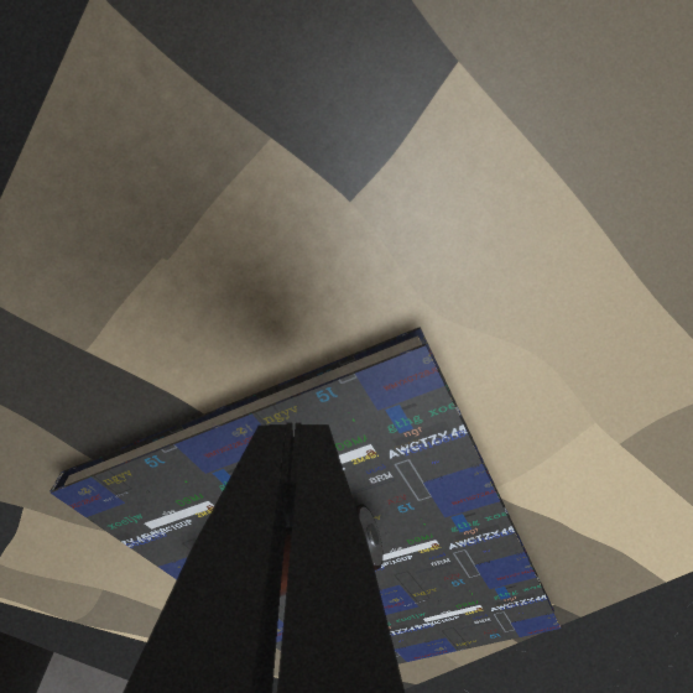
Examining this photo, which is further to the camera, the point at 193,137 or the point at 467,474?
the point at 467,474

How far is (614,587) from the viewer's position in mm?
222

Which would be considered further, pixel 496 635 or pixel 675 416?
pixel 496 635

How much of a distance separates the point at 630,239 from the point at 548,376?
0.04m

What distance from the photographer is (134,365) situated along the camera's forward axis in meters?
0.13

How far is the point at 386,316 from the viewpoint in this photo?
0.12 m

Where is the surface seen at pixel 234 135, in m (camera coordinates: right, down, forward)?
(-0.024, -0.045, 0.097)

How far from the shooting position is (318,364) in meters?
0.14

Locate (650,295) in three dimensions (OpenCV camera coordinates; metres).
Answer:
(0.082, -0.014, 0.124)

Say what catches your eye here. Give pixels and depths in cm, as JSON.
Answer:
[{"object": "book", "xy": [390, 469], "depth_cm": 15.0}]

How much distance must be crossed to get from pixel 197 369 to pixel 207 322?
0.057 ft

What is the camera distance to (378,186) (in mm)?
104

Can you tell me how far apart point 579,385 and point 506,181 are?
0.07 m

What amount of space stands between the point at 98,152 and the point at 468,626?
24.5 centimetres

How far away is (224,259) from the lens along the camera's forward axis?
114mm

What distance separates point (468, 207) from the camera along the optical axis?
0.11 metres

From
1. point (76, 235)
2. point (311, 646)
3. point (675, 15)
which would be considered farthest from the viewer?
point (76, 235)

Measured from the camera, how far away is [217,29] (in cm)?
8.6
